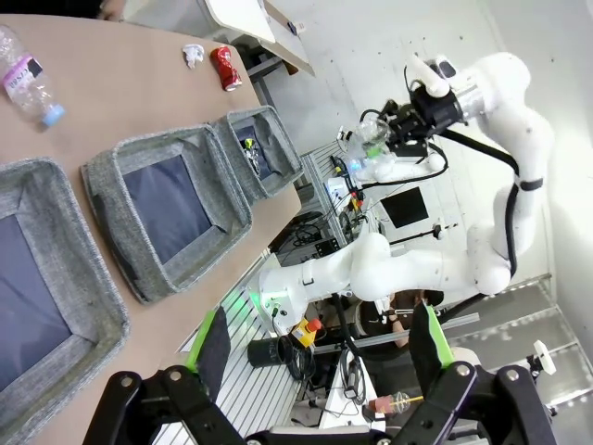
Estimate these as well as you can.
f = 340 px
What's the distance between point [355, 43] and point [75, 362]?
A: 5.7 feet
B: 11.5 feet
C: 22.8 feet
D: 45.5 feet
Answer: B
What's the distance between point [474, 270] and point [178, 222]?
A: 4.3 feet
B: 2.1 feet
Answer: B
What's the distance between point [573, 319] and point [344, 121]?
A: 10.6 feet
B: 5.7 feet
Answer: A
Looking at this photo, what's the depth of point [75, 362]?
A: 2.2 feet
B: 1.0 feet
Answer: B
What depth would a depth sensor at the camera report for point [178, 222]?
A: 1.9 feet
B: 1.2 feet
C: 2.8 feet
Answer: A
